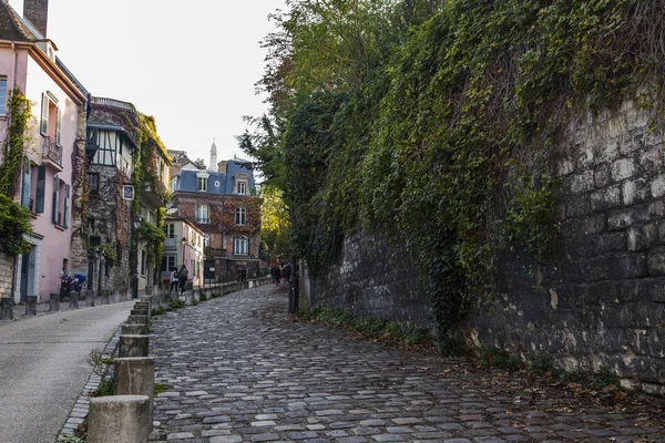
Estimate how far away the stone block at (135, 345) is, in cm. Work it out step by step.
Endpoints: (118, 345), (148, 345)
True size: about 28.1 cm
Size in the image = 148 - 118 = 30 px
Focal length: about 650 px
Depth = focal length * true size / size in the image = 650 * 28.1 / 30 = 608.8 cm
